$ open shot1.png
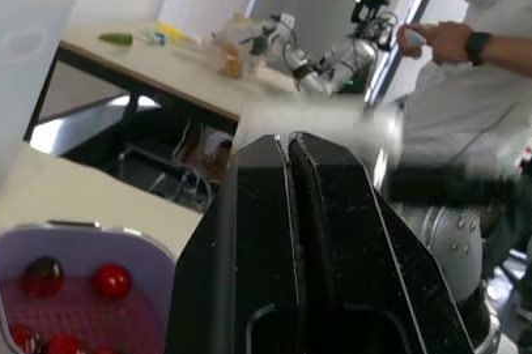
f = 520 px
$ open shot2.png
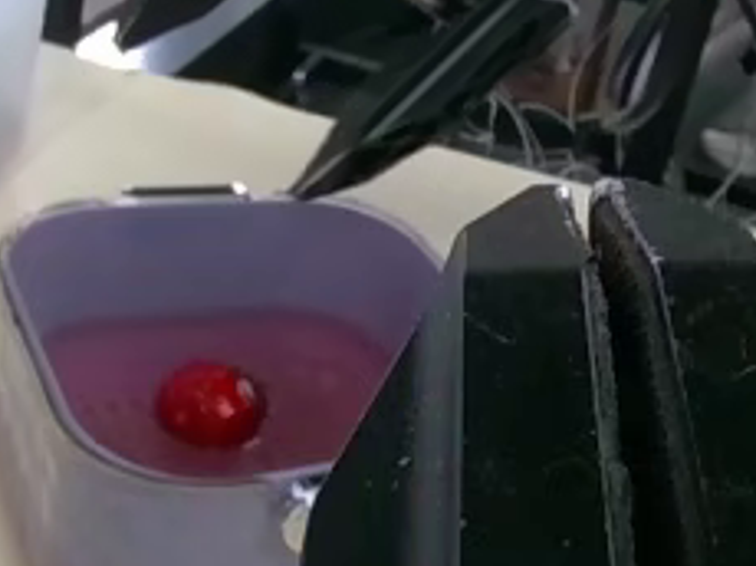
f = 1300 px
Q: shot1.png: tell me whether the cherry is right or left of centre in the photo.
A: left
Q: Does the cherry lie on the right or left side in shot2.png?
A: left
